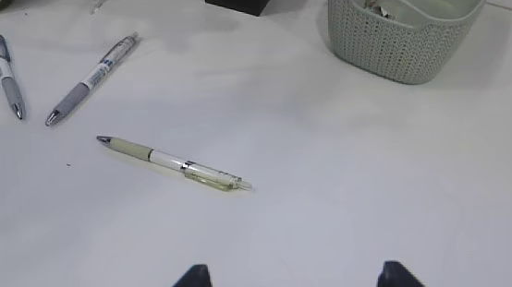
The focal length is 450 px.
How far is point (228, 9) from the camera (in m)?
0.55
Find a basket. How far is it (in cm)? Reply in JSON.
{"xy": [397, 27], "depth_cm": 43.5}
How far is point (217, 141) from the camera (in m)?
0.43
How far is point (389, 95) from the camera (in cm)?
48.7
